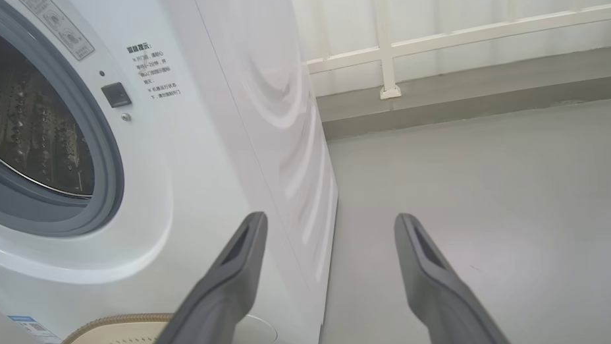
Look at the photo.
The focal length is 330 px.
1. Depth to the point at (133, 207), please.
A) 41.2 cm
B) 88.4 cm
A) 41.2 cm
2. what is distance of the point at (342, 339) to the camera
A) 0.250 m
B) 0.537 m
B) 0.537 m
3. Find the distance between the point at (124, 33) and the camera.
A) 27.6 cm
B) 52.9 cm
A) 27.6 cm
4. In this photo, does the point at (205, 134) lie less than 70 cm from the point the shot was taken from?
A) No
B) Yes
B) Yes
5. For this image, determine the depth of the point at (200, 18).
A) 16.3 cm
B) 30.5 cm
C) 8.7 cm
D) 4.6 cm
B) 30.5 cm
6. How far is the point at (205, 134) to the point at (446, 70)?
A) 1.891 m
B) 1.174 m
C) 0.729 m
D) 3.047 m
B) 1.174 m
